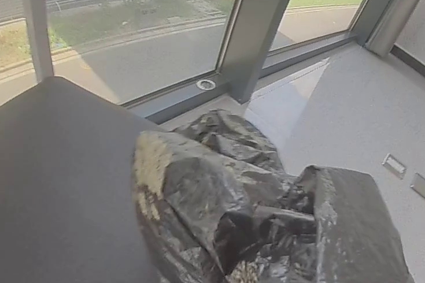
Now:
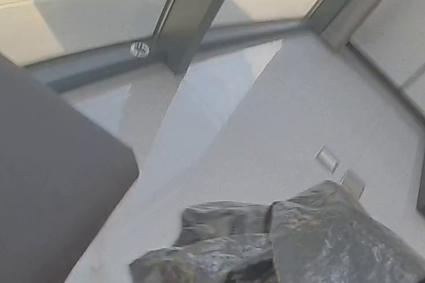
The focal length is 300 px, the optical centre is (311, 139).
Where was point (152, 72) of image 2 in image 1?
[220, 104]
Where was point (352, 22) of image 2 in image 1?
[394, 28]
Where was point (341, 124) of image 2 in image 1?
[401, 129]
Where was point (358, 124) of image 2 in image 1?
[417, 127]
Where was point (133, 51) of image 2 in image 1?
[200, 86]
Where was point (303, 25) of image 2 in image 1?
[348, 38]
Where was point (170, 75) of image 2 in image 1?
[236, 105]
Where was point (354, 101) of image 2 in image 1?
[409, 105]
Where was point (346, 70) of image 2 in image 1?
[396, 76]
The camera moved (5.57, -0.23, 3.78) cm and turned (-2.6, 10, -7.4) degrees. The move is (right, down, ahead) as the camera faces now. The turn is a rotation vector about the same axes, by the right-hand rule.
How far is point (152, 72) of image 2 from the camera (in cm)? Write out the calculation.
Match in image 1: (220, 104)
Lens distortion: too large to triangulate
Depth by eye ≈ 104.5 cm
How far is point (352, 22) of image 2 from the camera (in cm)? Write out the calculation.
Match in image 1: (394, 28)
Lens distortion: too large to triangulate
Depth by eye ≈ 223.4 cm
